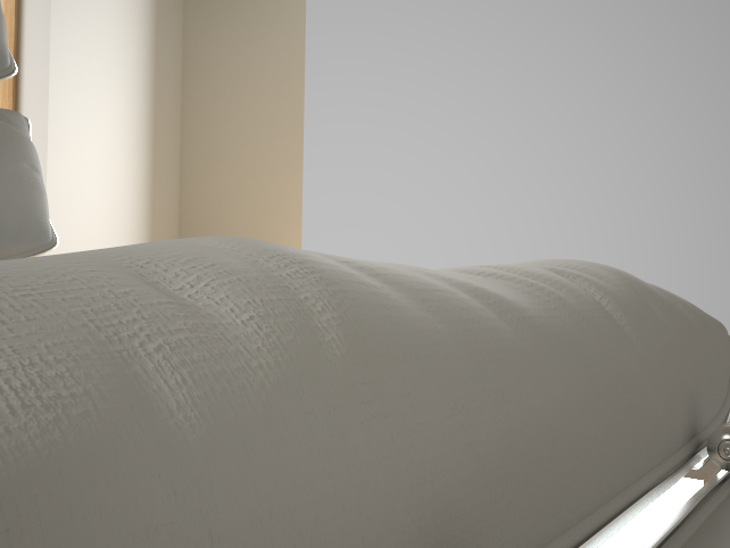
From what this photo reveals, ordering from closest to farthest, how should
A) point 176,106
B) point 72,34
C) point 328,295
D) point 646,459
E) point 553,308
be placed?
point 328,295 < point 553,308 < point 646,459 < point 72,34 < point 176,106

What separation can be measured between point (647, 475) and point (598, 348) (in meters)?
0.06

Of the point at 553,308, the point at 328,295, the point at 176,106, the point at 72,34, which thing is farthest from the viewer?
the point at 176,106

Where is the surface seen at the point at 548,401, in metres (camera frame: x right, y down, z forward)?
(0.05, 0.04, 0.29)

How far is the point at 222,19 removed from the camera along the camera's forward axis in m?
5.97

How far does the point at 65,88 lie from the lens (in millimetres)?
4063

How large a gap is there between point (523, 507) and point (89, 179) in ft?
14.2

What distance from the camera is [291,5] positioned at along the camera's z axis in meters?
5.95

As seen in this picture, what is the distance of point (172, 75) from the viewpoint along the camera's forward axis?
5761 mm

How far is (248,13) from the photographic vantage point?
5960 millimetres

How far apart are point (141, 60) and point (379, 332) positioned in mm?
5167

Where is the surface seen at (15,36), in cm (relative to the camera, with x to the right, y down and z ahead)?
(-136, -92, 387)

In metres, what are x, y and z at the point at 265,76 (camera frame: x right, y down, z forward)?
(-0.59, -1.17, 5.95)

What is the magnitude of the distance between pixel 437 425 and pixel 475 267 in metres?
0.17

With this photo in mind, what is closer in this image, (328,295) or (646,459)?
(328,295)

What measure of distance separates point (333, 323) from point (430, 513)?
4 cm

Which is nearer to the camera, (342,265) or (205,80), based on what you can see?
(342,265)

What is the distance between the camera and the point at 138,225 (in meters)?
5.14

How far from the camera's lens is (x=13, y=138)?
2.59ft

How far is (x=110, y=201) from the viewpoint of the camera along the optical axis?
469 centimetres

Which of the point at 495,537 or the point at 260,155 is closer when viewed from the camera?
the point at 495,537

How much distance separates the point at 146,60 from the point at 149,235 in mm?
920

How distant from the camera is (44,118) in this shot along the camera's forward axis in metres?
3.89
